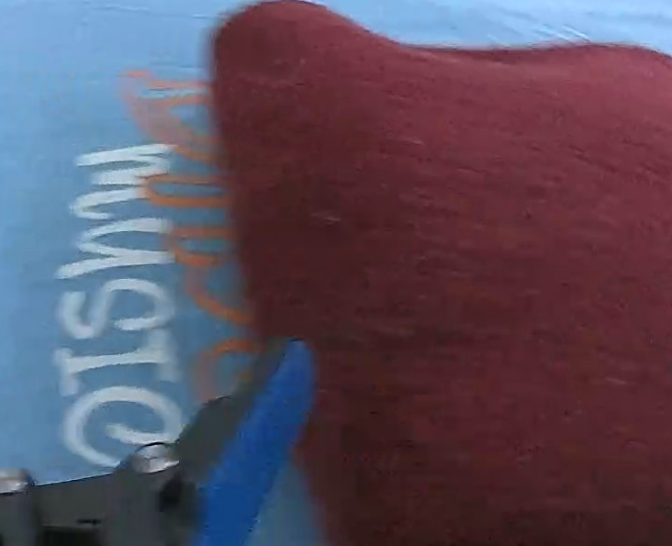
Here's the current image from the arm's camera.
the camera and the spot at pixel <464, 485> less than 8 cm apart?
no
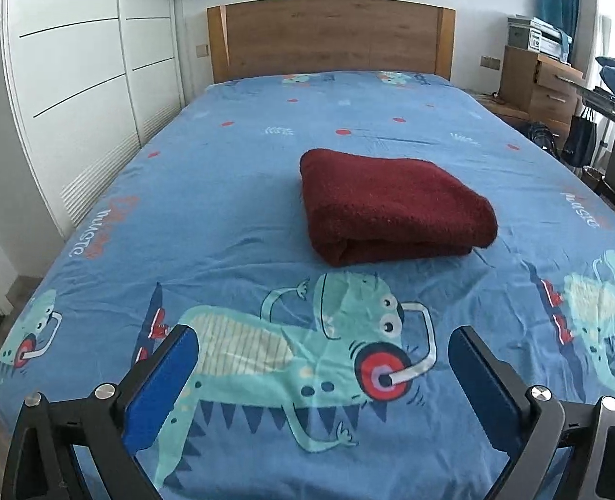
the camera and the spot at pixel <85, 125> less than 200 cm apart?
yes
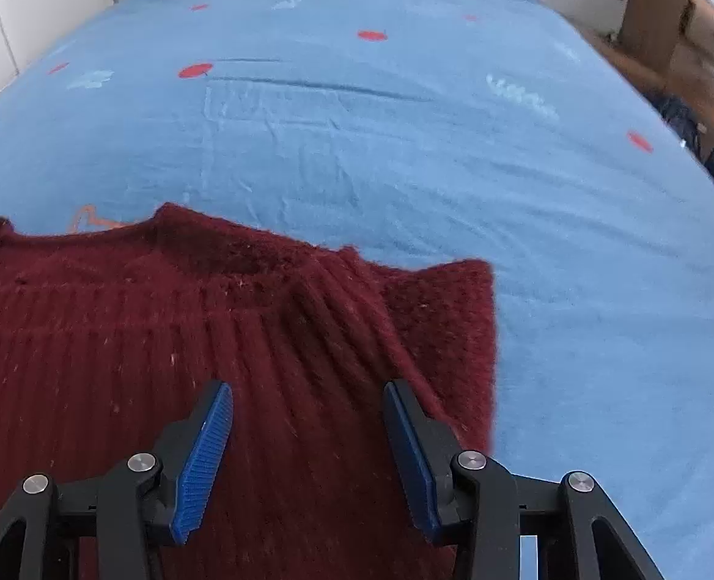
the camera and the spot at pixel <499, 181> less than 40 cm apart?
yes
